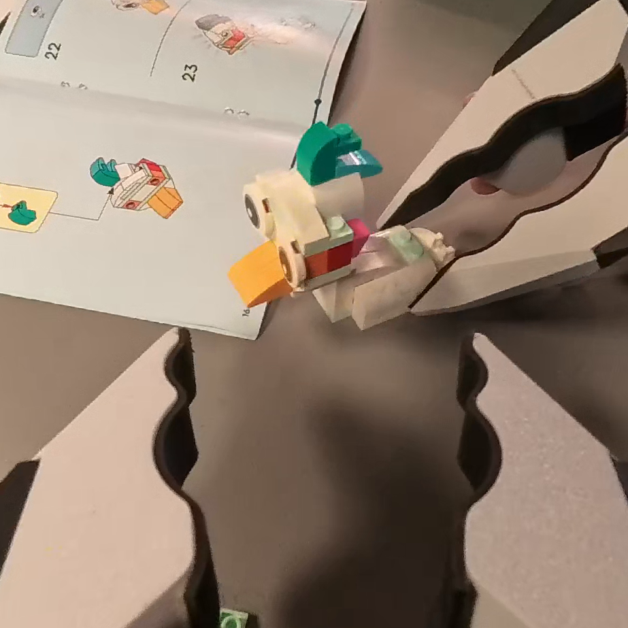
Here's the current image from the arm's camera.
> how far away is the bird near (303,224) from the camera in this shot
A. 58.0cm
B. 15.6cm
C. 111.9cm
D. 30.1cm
B.
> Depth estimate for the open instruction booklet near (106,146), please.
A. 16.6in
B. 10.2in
B.
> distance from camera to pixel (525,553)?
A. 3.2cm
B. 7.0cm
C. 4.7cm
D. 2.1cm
B.
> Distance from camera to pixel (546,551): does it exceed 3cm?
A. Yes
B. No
A.
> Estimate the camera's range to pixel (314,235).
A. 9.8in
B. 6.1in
B.
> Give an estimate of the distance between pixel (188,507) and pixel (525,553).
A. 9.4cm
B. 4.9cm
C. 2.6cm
B.
